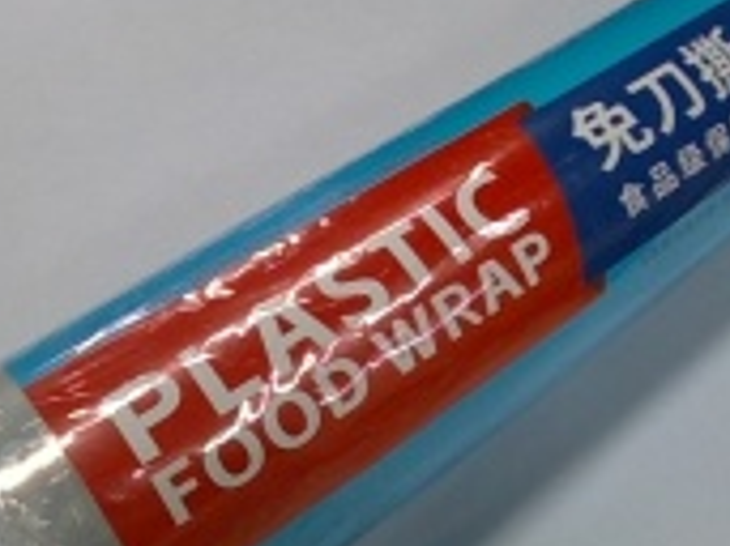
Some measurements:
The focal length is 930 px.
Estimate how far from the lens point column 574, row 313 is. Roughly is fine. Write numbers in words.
Seven inches.
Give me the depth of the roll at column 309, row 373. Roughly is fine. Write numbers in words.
Six inches.
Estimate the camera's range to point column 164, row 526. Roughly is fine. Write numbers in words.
Five inches.
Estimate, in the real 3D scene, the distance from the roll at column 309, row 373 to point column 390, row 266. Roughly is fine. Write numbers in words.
One inch.
